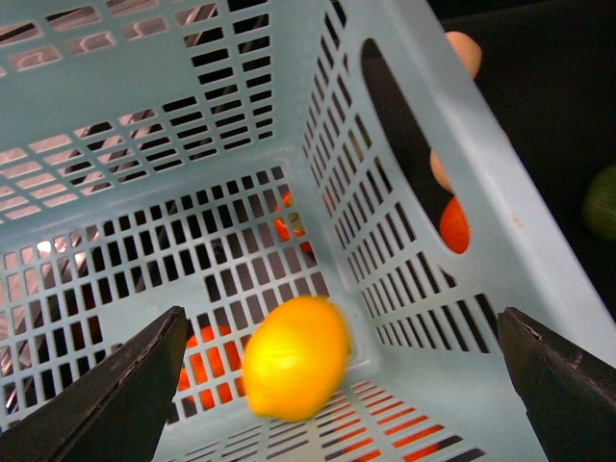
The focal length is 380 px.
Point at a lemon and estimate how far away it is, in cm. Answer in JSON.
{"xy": [295, 359], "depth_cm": 23.4}
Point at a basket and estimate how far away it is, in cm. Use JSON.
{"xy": [193, 144], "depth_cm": 30.6}
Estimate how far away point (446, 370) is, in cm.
20.3
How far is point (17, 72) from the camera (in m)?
0.198
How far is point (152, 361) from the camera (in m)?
0.081
